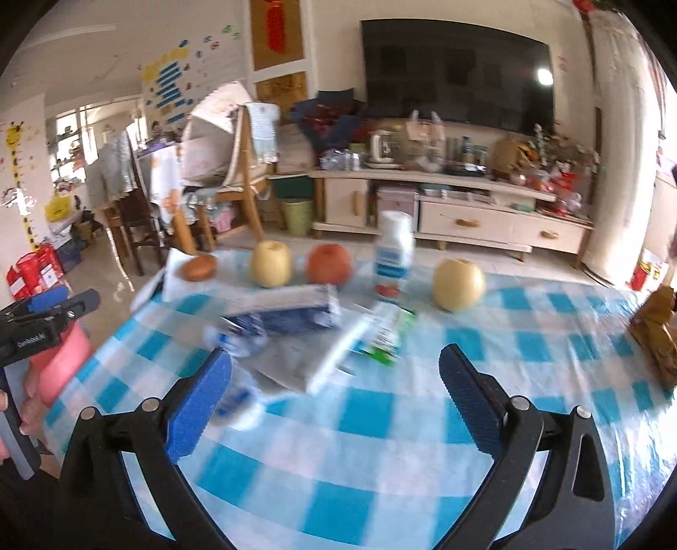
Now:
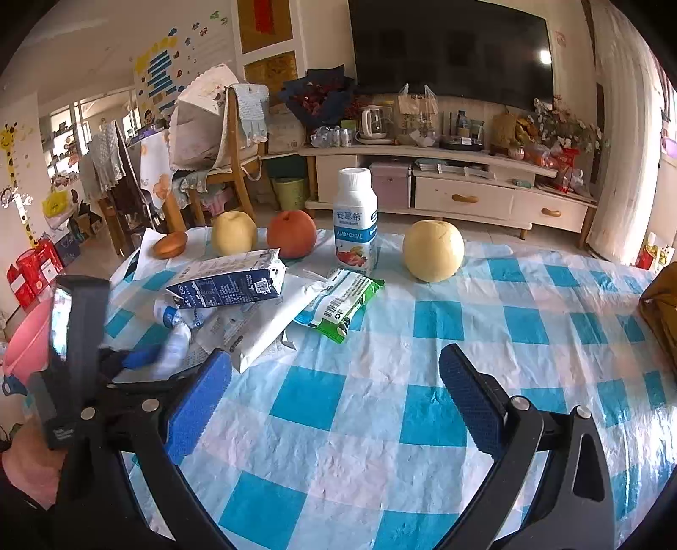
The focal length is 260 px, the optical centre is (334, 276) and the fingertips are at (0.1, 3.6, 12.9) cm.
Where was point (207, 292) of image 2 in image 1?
[267, 323]
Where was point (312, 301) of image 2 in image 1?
[363, 331]
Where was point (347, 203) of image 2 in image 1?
[388, 244]
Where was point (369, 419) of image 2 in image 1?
[418, 427]
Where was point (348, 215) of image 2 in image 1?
[389, 255]
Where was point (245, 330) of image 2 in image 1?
[308, 358]
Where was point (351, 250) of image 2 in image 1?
[389, 284]
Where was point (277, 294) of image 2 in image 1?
[336, 327]
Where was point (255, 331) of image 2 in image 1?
[318, 359]
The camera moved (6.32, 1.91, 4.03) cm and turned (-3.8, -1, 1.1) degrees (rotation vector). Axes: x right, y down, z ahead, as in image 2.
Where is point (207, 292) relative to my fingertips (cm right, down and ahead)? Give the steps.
Match in image 1: (267, 323)
Lens distortion: too large to triangulate
Depth by eye ≈ 25.2 cm
Right of the camera ≈ -13.5 cm
Down from the camera ≈ 1.8 cm
From the fingertips = (right, down, depth) - fingertips = (-13.5, 1.8, 25.2) - (0.1, 3.6, 12.9) = (-13.6, -1.8, 12.3) cm
Between the fingers? no
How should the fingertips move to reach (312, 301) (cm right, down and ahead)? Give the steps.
Match in image 1: (363, 331)
Lens distortion: small
With the camera's turn undone = (363, 331) rotated by (3.8, 1, -1.1) degrees = (368, 313)
Shift in x = 368 - 312 = 56 px
Pixels from centre = 368 - 334 = 34 px
Depth = (focal length * move right - pixels from centre * move ahead) / shift = (260 * 6.32 - 34 * 4.03) / 56 = (1643.2 - 137.02) / 56 = 1506.18 / 56 = 26.9 cm
Right of the camera = (x - centre x) * depth / focal length = (312 - 334) * 26.9 / 260 = -2.3 cm
Down from the camera = (y - centre y) * depth / focal length = (301 - 276) * 26.9 / 260 = 2.6 cm
From the fingertips = (right, down, depth) - fingertips = (-2.3, 2.6, 26.9) - (0.1, 3.6, 12.9) = (-2.4, -1.0, 14.0) cm
Between the fingers? no
